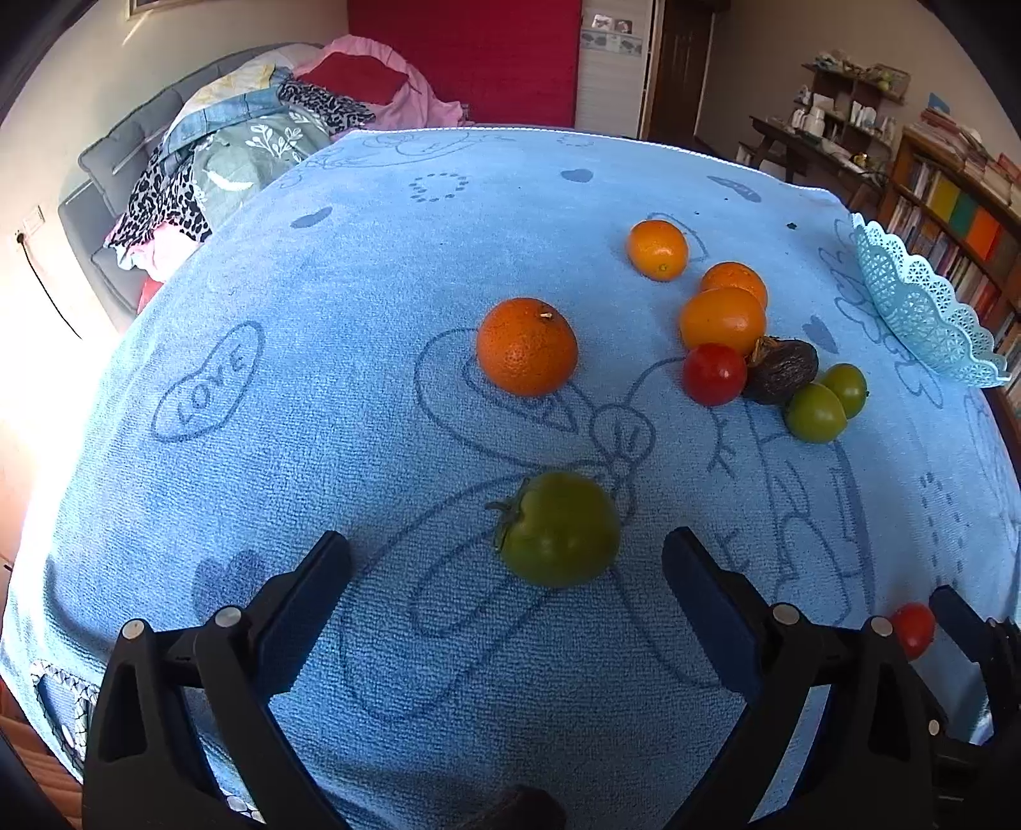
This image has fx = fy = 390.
Q: How wide does the hand have to open to take the green tomato near (558,528) (cm)? No need to be exact. Number only.
A: 3
